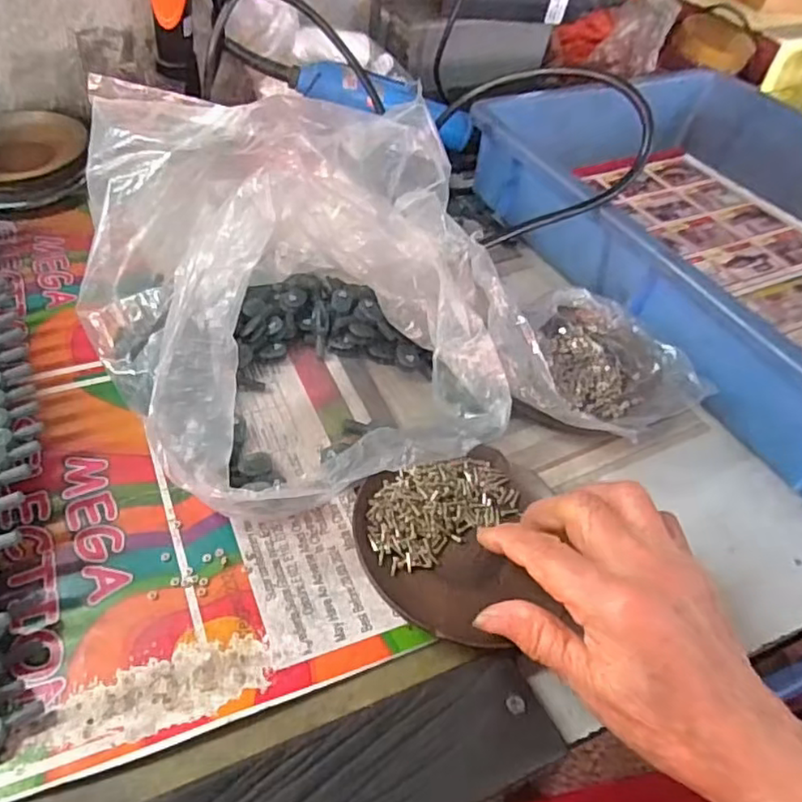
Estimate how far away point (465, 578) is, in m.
0.316
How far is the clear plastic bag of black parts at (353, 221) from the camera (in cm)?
38.2
